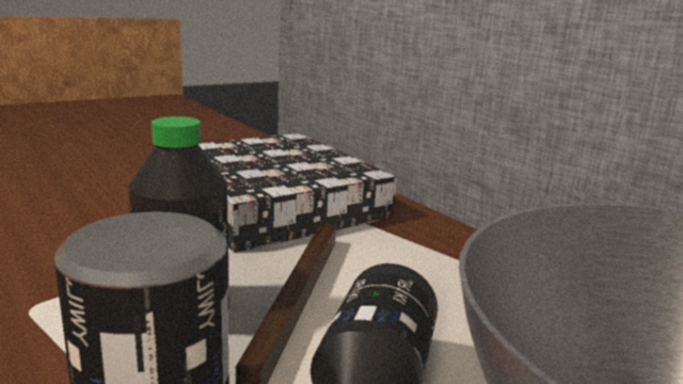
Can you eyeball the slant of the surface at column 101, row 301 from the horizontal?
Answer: 90°
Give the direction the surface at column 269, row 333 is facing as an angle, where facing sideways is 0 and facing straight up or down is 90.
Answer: 90°
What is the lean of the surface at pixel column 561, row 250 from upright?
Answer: 20°
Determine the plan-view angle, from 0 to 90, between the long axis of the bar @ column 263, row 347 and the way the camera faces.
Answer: 10°
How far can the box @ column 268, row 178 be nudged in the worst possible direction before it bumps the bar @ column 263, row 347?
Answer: 0.015 m
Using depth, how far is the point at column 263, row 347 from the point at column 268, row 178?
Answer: 0.238 m
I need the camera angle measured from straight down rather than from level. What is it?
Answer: 71°
